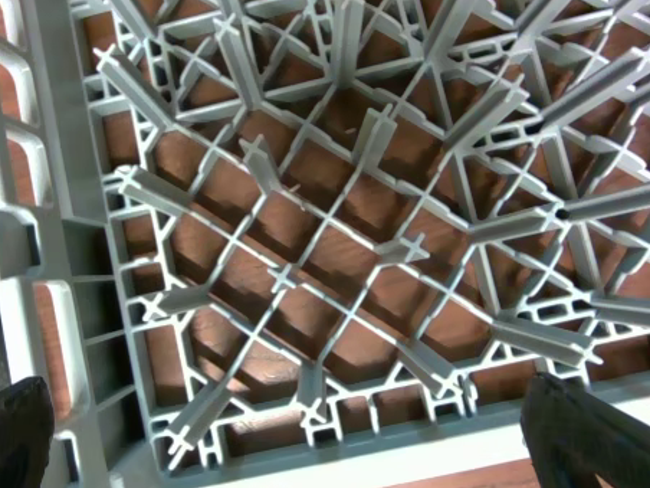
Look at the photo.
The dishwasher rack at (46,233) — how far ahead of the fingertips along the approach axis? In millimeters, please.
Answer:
122
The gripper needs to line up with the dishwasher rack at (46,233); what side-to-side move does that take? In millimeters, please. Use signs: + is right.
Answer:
-110
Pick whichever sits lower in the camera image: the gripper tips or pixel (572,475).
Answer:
pixel (572,475)
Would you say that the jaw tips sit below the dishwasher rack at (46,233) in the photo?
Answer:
yes
